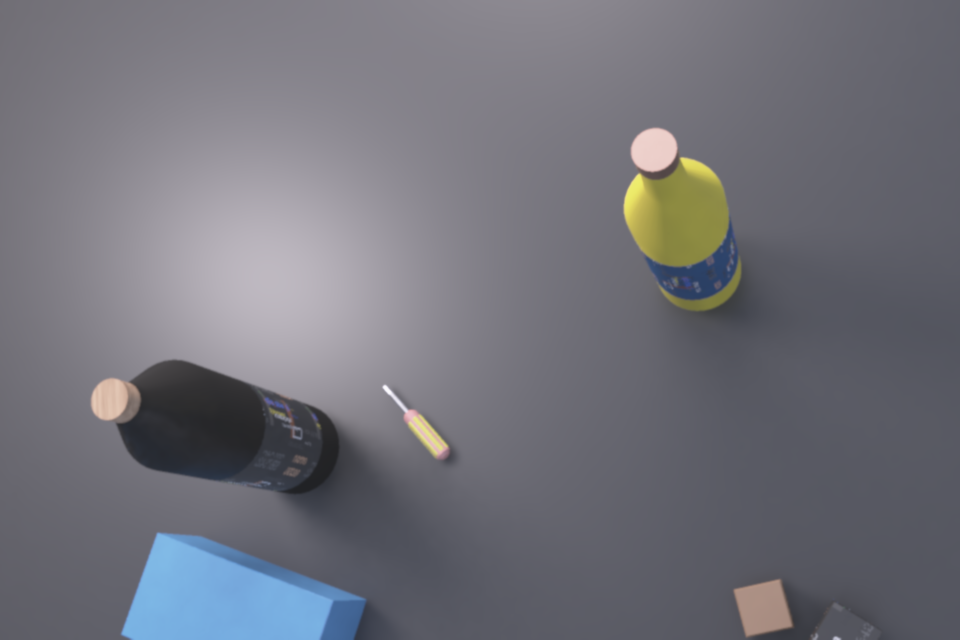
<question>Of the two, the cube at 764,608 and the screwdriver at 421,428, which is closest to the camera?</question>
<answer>cube</answer>
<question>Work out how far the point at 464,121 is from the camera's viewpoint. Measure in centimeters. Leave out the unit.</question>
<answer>111.7</answer>
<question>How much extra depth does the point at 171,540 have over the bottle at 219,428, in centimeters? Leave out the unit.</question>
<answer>15.6</answer>
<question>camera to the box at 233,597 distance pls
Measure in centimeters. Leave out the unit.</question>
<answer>98.9</answer>
